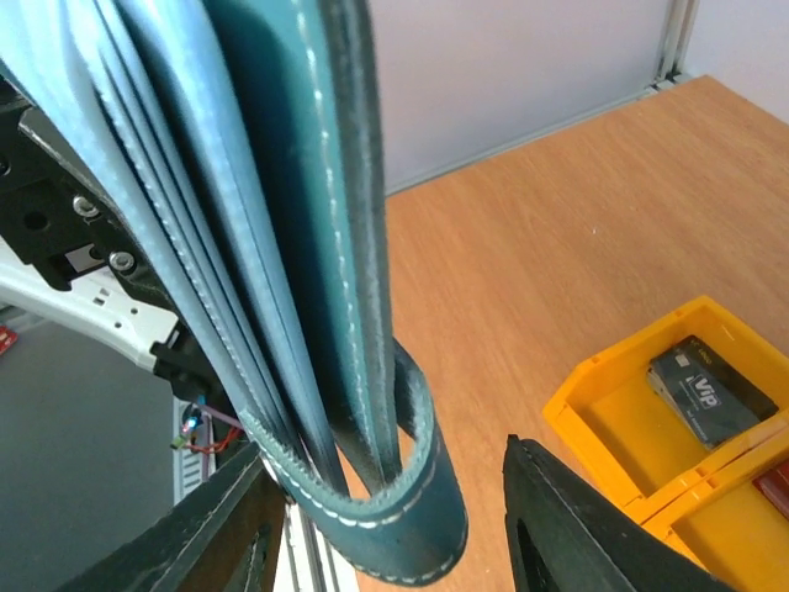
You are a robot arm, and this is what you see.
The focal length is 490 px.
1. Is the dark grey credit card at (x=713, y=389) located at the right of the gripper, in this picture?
Yes.
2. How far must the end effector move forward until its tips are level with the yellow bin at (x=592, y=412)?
Around 30.4 cm.
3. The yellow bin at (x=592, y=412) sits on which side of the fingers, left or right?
Right.
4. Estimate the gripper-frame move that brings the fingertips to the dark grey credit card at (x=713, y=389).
Right 28.3 cm, then down 19.1 cm, then forward 27.8 cm.
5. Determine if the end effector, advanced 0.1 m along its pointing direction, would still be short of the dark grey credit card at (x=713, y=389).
Yes.
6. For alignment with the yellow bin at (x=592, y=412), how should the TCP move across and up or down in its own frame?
Right 19.3 cm, then down 23.9 cm.
